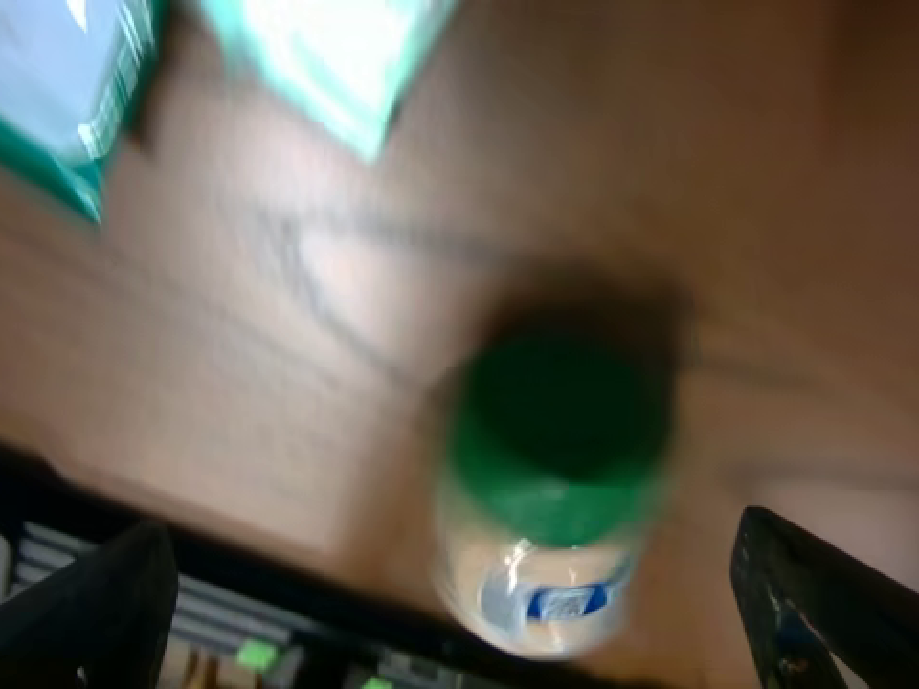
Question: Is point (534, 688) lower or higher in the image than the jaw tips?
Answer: Lower.

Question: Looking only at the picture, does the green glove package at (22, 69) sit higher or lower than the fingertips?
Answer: Higher.

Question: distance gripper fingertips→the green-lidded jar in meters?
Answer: 0.081 m.

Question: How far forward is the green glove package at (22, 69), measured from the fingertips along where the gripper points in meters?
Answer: 0.081 m.

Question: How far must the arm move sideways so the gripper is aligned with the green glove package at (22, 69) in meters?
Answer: 0.096 m left.

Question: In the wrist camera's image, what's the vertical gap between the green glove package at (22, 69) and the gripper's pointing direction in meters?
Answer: 0.069 m up.

